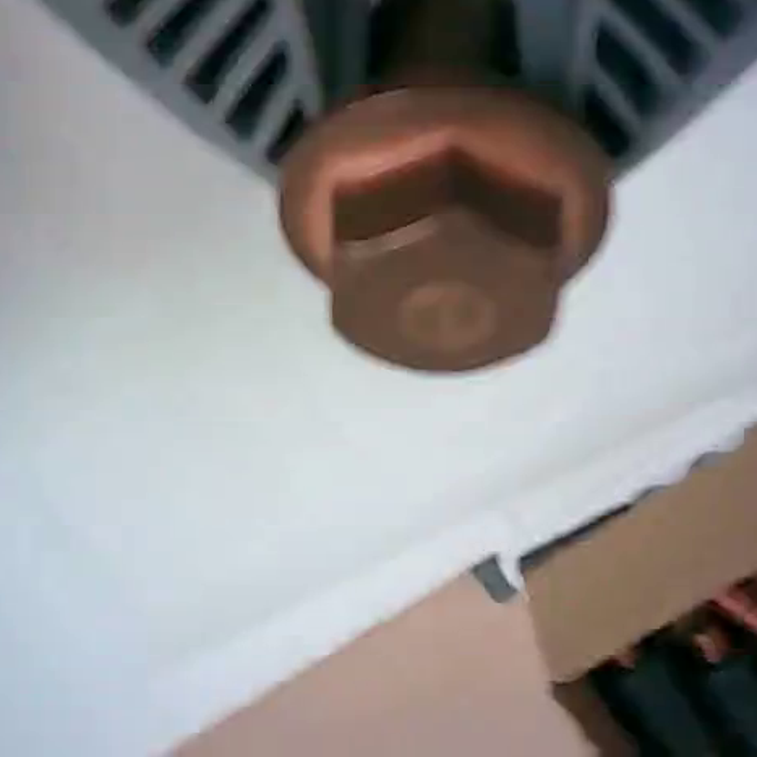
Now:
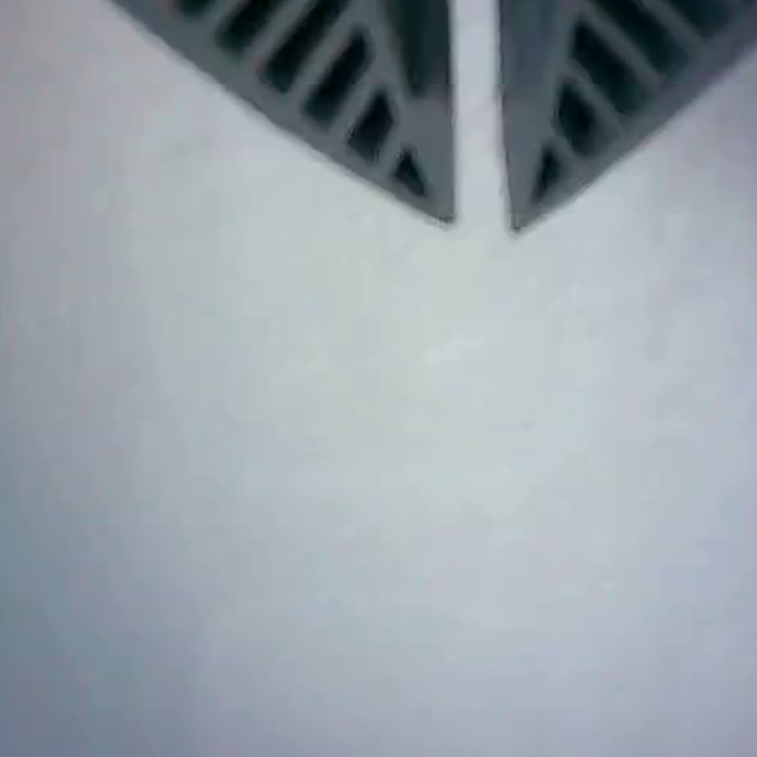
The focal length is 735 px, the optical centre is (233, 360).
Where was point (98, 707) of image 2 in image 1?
out of view
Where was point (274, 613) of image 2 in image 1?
[161, 717]
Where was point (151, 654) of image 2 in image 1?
out of view
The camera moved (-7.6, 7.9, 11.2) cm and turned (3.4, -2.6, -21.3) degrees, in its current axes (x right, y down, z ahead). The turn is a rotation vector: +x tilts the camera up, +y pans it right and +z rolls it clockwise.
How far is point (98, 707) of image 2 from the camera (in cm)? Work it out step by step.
In image 1: out of view, so can't triangulate
Depth by eye ≈ 15.4 cm
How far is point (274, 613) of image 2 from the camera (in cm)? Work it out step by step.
In image 1: (161, 717)
Lens distortion: small
Corrected for the turn = (161, 717) rotated by (-3.4, 2.6, 21.3) degrees = (57, 722)
Parallax in x = 57 − 274 = -217 px
Pixels from centre = 57 − 233 = -176 px
Depth = (focal length × move right − pixels from centre × move ahead) / parallax = (735 × (-7.6) − (-176) × 11.2) / (-217) = (-5586 − (-1971.2)) / (-217) = -3614.8 / (-217) = 16.7 cm
